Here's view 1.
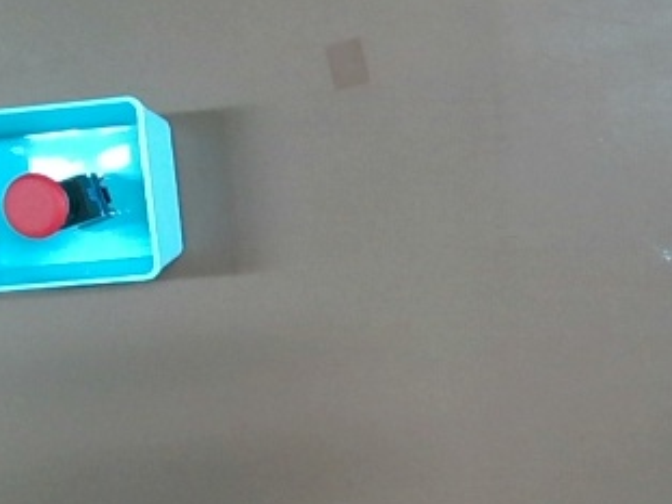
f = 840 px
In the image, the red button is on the left.
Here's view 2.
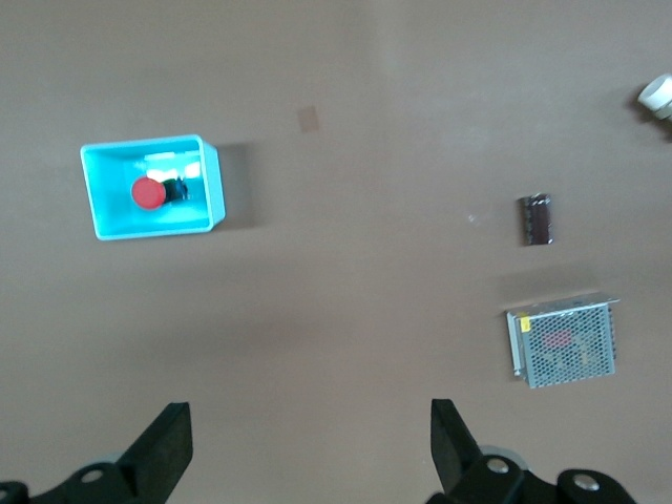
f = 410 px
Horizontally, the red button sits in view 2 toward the left.
